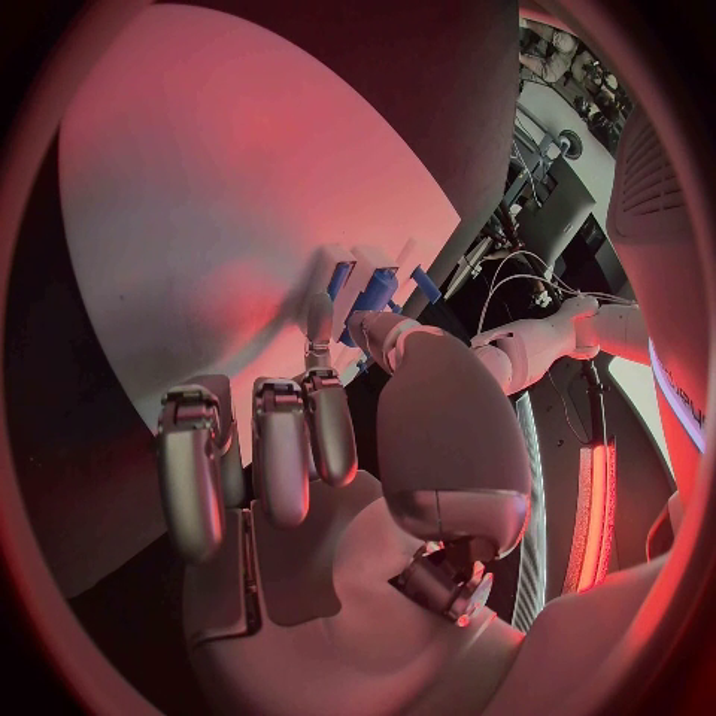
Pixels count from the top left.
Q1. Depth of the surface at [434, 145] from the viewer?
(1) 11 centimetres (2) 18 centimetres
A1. 1

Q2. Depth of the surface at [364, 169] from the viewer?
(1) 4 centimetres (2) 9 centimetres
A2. 2

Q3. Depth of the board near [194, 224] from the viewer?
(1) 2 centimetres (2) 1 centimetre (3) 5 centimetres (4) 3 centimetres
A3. 3

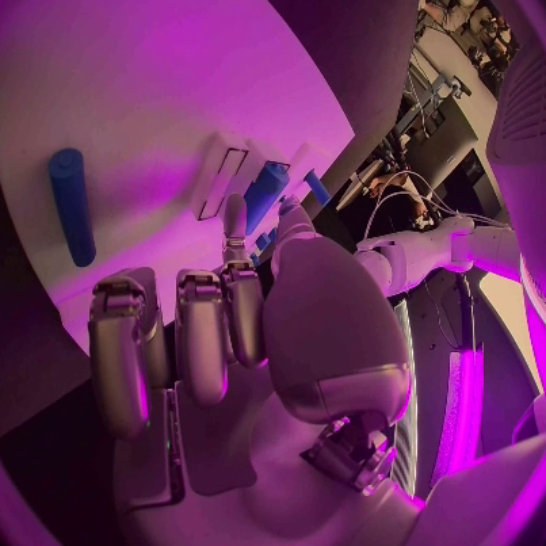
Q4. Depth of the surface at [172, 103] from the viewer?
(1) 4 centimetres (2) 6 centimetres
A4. 2

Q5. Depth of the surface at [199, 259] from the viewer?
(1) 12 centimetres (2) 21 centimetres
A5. 2

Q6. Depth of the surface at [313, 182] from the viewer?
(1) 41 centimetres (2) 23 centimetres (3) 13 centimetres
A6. 2

